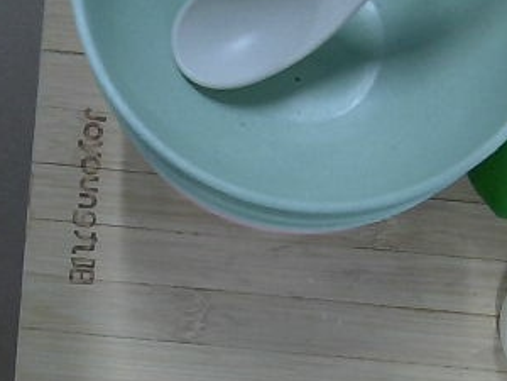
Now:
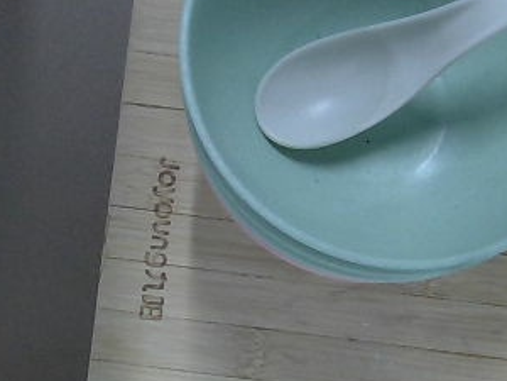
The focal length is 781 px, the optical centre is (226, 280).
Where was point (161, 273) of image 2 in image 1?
[91, 233]
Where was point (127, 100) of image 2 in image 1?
[47, 47]
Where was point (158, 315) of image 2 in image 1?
[89, 279]
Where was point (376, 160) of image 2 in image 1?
[306, 99]
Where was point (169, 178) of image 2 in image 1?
[96, 131]
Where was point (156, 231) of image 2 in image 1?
[84, 188]
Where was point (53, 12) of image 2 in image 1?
out of view
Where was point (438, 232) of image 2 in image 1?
[371, 174]
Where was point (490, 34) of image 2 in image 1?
out of view
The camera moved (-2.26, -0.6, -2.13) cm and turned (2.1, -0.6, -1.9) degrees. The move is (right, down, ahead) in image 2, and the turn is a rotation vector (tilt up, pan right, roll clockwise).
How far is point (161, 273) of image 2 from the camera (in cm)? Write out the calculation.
Match in image 1: (91, 233)
Lens distortion: small
Corrected for the turn = (91, 233) rotated by (-2.1, 0.6, 1.9) degrees = (101, 257)
Disparity in x = 101 - 161 = -60 px
Pixels from centre = 101 - 226 = -125 px
Depth = (focal length * move right - pixels from centre * move ahead) / disparity = (781 * (-2.26) - (-125) * (-2.13)) / (-60) = (-1765.06 - 266.25) / (-60) = -2031.31 / (-60) = 33.9 cm
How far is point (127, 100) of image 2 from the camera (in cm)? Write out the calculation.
Match in image 1: (47, 47)
Lens distortion: small
Corrected for the turn = (47, 47) rotated by (-2.1, 0.6, 1.9) degrees = (65, 73)
Disparity in x = 65 - 127 = -62 px
Pixels from centre = 65 - 226 = -161 px
Depth = (focal length * move right - pixels from centre * move ahead) / disparity = (781 * (-2.26) - (-161) * (-2.13)) / (-62) = (-1765.06 - 342.93) / (-62) = -2107.99 / (-62) = 34.0 cm
